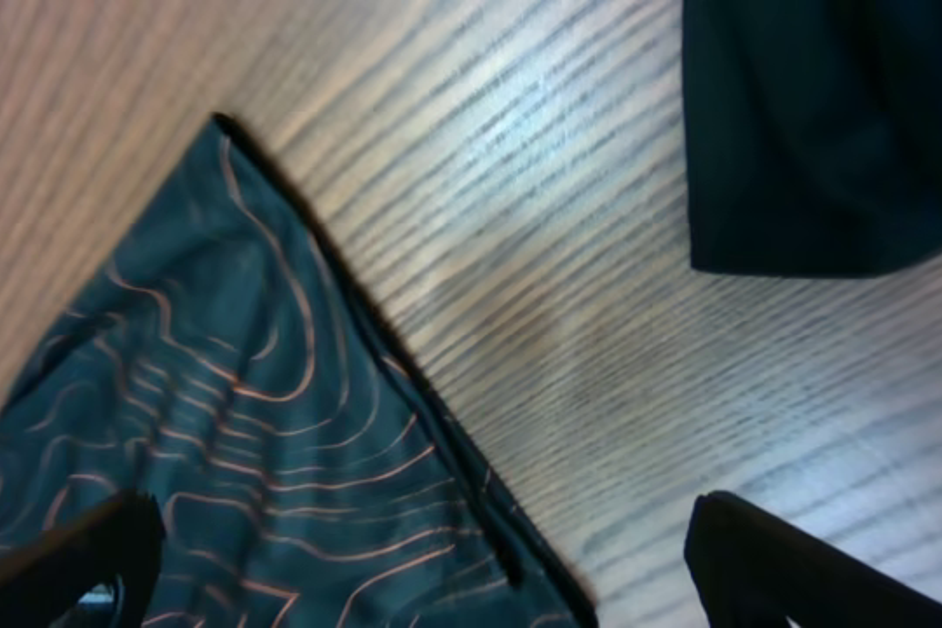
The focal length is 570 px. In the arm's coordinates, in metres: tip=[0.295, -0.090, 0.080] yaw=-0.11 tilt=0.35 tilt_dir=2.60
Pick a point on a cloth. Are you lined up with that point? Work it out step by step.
Cloth: pixel (222, 391)
Spot straight below the gripper: (514, 347)
Offset right in the image ≈ -0.107 m
Offset up in the image ≈ -0.029 m
Image right, in the arm's axes = (cos(yaw), sin(yaw)) = (cos(-0.11), sin(-0.11)) = (0.994, -0.110)
Image up, in the arm's axes = (-sin(yaw), cos(yaw)) = (0.110, 0.994)
Move = offset right × image right + offset up × image up = -0.107 × (0.994, -0.110) + (-0.029) × (0.110, 0.994) = (-0.110, -0.017) m
Goal = tip + move = (0.295, -0.090) + (-0.110, -0.017) = (0.185, -0.107) m
Length of the move = √((-0.110)² + (-0.017)²) = 0.111 m
Lined up (within 0.02 m)? 0.111 ≥ 0.02, so no
